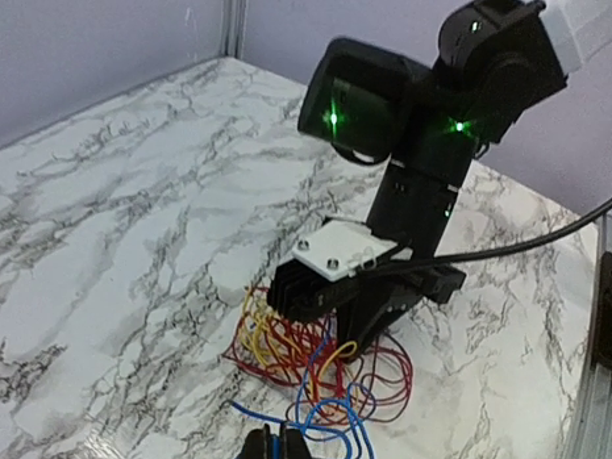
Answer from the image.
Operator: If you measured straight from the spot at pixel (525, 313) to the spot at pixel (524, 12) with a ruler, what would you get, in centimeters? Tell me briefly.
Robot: Approximately 30.4 cm.
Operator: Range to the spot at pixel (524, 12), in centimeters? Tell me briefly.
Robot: 21.7 cm from the camera.
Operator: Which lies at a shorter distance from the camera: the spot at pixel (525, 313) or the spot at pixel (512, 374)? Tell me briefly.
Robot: It's the spot at pixel (512, 374).
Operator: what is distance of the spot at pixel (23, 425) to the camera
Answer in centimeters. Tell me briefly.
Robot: Depth: 25.4 cm.
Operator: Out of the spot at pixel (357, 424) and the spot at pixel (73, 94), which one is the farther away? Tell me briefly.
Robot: The farther one is the spot at pixel (73, 94).
